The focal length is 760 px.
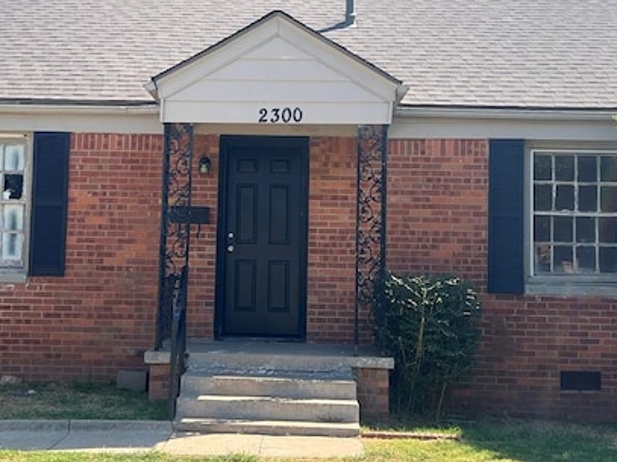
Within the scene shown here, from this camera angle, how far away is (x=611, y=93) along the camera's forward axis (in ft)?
28.3

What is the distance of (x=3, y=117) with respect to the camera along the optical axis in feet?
27.3

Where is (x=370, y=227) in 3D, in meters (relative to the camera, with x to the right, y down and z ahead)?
(0.67, -0.04, 8.29)

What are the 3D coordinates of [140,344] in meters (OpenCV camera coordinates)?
(-1.87, 1.26, 8.43)

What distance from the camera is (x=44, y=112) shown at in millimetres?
8306

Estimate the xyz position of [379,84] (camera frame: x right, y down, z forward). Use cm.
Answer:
(71, -148, 760)

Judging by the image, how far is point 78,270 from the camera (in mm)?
8400

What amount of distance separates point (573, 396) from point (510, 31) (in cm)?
490

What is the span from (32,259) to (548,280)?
5.70 meters

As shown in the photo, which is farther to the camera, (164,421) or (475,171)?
(475,171)

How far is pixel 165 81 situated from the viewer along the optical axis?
24.7ft

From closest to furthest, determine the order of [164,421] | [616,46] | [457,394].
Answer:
[164,421], [457,394], [616,46]

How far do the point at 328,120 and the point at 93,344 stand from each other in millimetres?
3605

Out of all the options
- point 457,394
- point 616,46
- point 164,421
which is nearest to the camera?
point 164,421

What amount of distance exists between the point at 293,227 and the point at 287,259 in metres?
0.37

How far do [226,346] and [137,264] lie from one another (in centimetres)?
138

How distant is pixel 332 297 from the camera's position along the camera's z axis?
851 cm

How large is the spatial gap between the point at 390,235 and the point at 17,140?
4.38m

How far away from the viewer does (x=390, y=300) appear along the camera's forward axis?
24.8 ft

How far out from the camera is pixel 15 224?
28.1 feet

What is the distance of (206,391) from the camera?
281 inches

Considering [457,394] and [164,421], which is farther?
[457,394]
